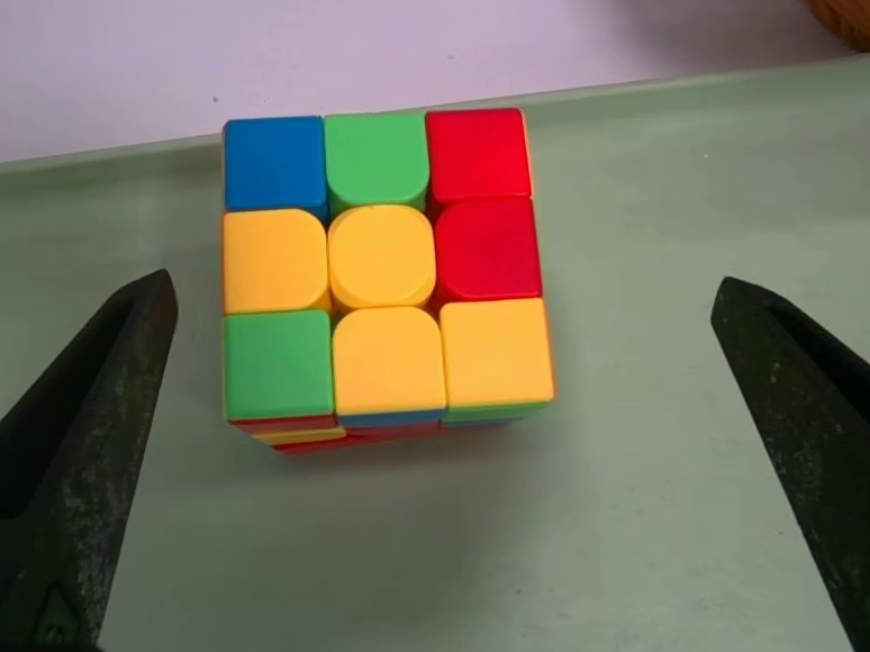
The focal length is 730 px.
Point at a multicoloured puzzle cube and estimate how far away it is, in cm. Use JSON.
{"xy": [383, 273], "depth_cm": 12.5}
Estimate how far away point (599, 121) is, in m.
0.194
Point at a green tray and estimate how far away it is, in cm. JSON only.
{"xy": [660, 419], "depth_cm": 17.5}
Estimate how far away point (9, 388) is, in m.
0.176
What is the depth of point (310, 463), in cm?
17.1
